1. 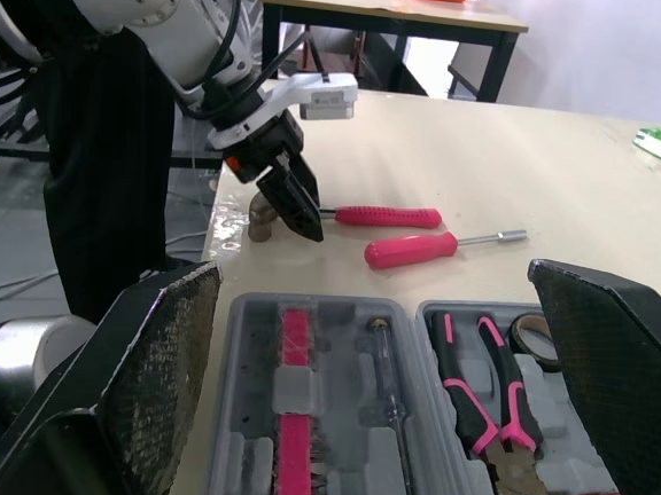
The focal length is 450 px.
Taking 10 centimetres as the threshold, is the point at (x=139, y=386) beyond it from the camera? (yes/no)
no

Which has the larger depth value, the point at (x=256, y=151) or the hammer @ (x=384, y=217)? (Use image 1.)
hammer @ (x=384, y=217)

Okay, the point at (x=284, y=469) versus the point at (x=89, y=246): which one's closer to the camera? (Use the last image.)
point at (x=284, y=469)

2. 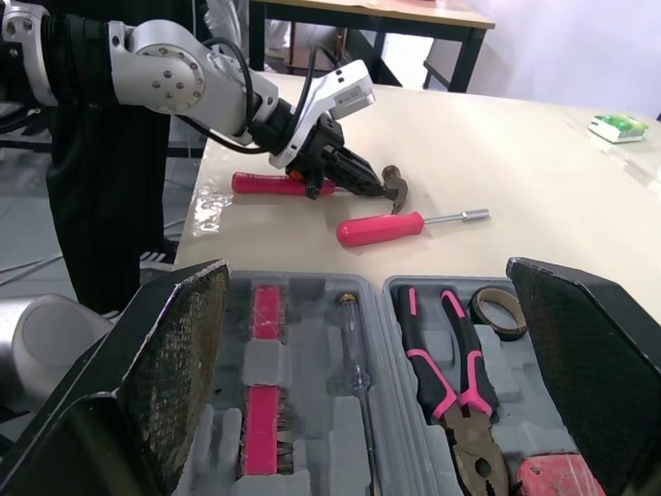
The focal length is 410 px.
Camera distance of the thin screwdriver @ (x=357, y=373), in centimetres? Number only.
25.0

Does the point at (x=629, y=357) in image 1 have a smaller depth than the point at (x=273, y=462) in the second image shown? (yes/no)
yes

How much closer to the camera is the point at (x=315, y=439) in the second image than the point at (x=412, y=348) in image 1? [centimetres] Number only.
6.9

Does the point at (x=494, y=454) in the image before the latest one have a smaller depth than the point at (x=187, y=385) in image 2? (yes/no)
no

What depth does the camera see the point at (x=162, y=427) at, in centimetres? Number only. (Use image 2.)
6.4

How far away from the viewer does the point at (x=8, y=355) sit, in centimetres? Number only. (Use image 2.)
29.0

